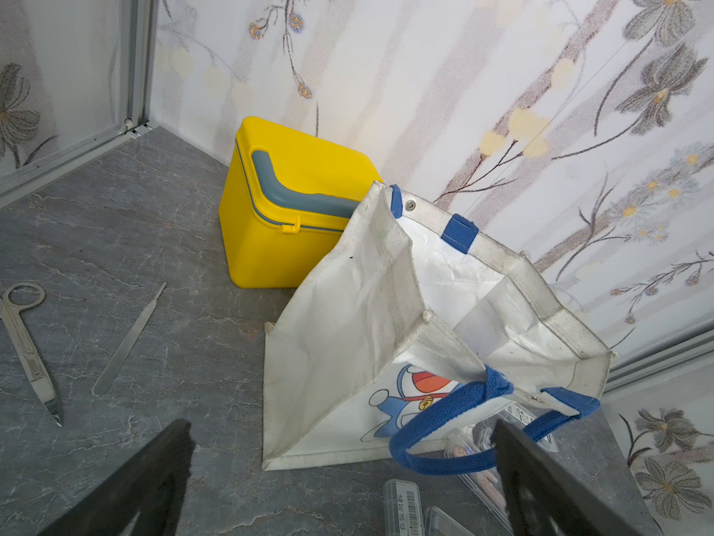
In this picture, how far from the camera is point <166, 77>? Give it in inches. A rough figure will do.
approximately 18 inches
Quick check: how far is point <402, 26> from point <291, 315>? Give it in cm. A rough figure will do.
approximately 40 centimetres
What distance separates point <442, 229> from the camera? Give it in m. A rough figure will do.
approximately 0.40 metres
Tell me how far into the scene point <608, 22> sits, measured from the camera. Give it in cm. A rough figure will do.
approximately 40 centimetres
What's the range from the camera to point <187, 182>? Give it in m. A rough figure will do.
approximately 0.44 metres
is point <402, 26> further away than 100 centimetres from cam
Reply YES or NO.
NO
